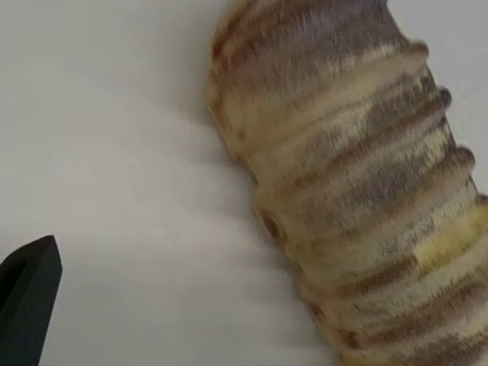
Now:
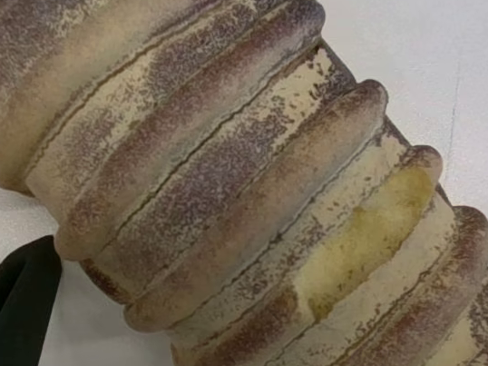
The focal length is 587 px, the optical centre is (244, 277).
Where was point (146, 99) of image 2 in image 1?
[362, 127]
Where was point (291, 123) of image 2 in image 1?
[429, 161]
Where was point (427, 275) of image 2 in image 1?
[480, 269]
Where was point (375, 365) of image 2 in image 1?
[447, 311]
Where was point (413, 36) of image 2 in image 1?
[471, 121]
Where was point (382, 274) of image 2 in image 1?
[457, 262]
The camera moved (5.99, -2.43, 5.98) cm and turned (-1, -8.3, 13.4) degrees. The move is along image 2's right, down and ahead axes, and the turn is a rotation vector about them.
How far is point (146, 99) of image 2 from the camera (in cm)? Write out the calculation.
Same point in image 1: (362, 127)
Lens distortion: small
Corrected for the turn = (362, 127) rotated by (1, 8.3, -13.4) degrees = (412, 76)
Disparity in x = 412 - 146 = 266 px
Pixels from centre = 412 - 244 = 168 px
Depth = (focal length * move right - pixels from centre * move ahead) / disparity = (587 * 5.99 - 168 * 5.98) / 266 = (3516.13 - 1004.64) / 266 = 2511.49 / 266 = 9.4 cm
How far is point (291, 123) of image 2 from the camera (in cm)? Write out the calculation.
Same point in image 1: (429, 161)
Lens distortion: small
Corrected for the turn = (429, 161) rotated by (1, 8.3, -13.4) degrees = (492, 91)
Disparity in x = 492 - 291 = 201 px
Pixels from centre = 492 - 244 = 248 px
Depth = (focal length * move right - pixels from centre * move ahead) / disparity = (587 * 5.99 - 248 * 5.98) / 201 = (3516.13 - 1483.04) / 201 = 2033.09 / 201 = 10.1 cm
